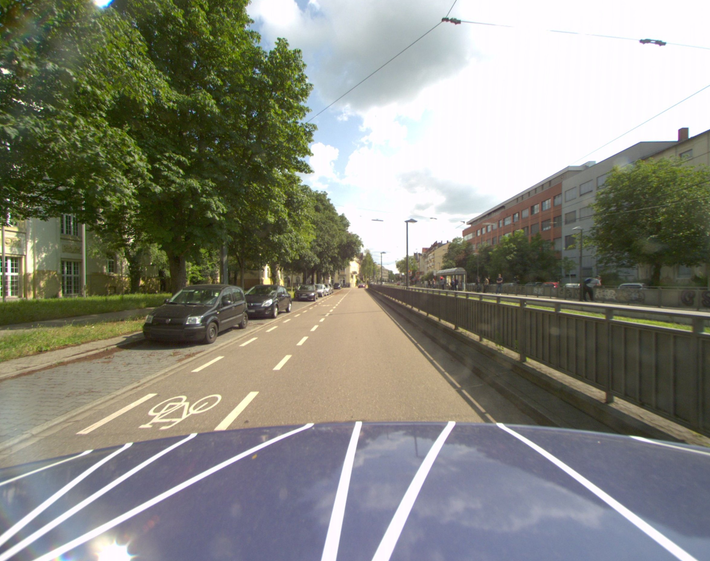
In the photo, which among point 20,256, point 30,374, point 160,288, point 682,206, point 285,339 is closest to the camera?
point 30,374

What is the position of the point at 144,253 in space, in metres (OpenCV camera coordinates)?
(-21.73, -2.73, 28.81)

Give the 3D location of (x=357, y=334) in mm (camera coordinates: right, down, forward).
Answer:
(83, 1716, 8705)

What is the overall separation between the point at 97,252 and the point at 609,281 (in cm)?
4818

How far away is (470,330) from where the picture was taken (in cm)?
601

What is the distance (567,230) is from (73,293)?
232ft

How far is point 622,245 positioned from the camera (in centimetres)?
2585

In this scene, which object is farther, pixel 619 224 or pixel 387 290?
pixel 619 224

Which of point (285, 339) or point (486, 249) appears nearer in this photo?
point (285, 339)

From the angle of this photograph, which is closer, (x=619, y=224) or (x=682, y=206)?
(x=682, y=206)

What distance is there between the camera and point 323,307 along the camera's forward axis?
61.4 ft

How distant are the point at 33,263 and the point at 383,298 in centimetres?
2736

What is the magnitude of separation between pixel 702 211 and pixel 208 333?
29.3 meters

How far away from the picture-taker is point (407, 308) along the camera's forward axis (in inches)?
538

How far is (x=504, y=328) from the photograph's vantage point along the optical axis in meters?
4.55

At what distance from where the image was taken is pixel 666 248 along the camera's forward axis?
17.9 metres

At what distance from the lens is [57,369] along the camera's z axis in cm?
526

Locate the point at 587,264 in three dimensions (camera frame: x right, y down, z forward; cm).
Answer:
(3998, -270, 4668)

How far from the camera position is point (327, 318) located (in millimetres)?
12957

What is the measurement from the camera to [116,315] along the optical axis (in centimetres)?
1294

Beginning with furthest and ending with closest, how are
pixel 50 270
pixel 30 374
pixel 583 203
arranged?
pixel 583 203 > pixel 50 270 > pixel 30 374

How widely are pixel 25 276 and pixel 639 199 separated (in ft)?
162

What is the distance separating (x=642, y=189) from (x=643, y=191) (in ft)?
1.38
